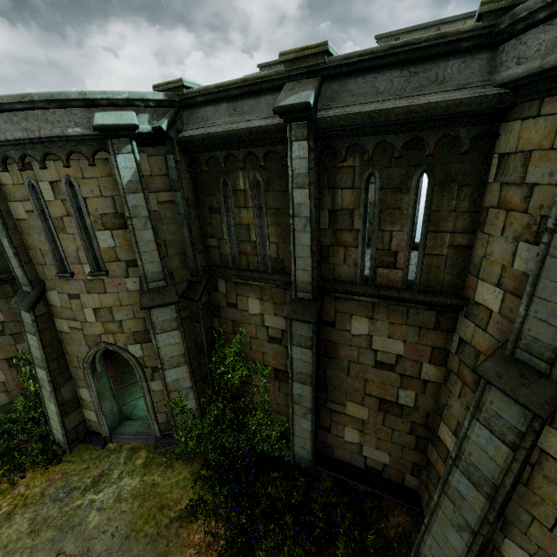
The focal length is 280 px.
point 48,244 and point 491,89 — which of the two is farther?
point 48,244

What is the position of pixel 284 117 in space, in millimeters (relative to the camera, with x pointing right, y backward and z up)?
(110, -5395, 3110)

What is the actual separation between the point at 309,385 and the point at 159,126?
7.48 meters

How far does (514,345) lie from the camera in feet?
14.2

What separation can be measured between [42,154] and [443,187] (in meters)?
8.82

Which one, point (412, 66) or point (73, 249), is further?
point (73, 249)

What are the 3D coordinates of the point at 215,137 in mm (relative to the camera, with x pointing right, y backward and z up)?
(-1486, -6559, 3331)

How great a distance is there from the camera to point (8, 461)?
30.1 feet

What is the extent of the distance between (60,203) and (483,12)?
918 cm

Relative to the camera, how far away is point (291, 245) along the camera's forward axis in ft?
21.6

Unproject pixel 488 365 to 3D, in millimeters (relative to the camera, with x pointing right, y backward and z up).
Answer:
(3426, -4539, -1411)

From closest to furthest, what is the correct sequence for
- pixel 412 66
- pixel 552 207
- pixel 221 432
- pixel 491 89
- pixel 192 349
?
pixel 552 207 → pixel 491 89 → pixel 412 66 → pixel 192 349 → pixel 221 432

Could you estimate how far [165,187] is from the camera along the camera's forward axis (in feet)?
24.5

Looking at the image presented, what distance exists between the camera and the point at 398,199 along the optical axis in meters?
5.64

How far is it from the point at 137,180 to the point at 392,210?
602cm

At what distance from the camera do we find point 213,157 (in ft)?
23.3

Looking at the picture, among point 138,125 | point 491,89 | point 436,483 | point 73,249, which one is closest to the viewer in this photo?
point 491,89

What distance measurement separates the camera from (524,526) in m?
4.82

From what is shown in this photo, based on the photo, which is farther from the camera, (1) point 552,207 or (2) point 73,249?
(2) point 73,249

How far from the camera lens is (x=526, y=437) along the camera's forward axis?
13.4 feet

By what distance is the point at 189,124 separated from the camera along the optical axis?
6988 mm

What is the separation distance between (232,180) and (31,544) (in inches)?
422

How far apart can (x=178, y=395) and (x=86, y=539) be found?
154 inches
